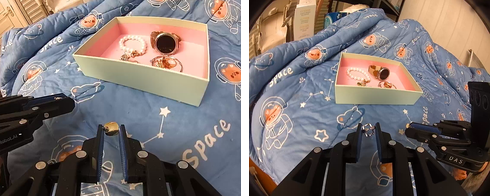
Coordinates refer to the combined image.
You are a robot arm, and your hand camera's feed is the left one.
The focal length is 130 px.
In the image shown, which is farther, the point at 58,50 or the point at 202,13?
the point at 58,50

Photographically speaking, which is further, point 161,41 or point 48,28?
point 48,28

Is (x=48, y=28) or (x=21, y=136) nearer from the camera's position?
(x=21, y=136)

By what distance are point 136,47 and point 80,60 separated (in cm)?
11.3

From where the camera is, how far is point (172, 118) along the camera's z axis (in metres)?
0.15

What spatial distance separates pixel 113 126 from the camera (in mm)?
124

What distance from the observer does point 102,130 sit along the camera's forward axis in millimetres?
112

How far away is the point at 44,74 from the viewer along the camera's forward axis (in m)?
0.25

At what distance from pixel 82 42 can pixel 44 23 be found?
0.13m

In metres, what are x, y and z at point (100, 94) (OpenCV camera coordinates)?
(-0.029, -0.005, 0.197)

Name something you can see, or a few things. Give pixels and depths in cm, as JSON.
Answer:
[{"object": "gold bead", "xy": [112, 128], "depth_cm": 12.3}]

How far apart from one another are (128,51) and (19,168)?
0.28 metres

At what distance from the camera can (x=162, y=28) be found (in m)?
0.23

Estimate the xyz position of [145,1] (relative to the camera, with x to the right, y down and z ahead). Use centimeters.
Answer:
(6.6, -22.9, 25.5)

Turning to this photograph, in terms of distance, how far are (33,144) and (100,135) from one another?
0.444 feet

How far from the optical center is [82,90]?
8.28 inches

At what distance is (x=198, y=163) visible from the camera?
109mm

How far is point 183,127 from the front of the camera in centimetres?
13.8
